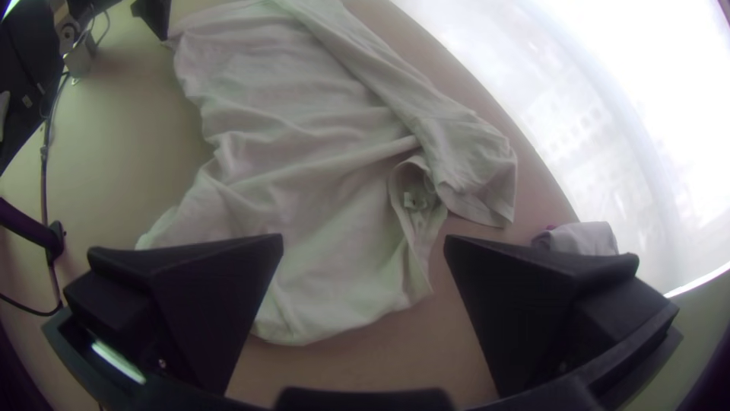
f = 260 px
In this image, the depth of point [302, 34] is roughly 14.8 inches.
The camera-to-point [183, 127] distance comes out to 10.0 inches.
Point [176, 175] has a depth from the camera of 9.1 inches.
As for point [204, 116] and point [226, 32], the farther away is point [226, 32].
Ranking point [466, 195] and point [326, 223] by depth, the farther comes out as point [466, 195].
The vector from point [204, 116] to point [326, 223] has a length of 7.6 inches.
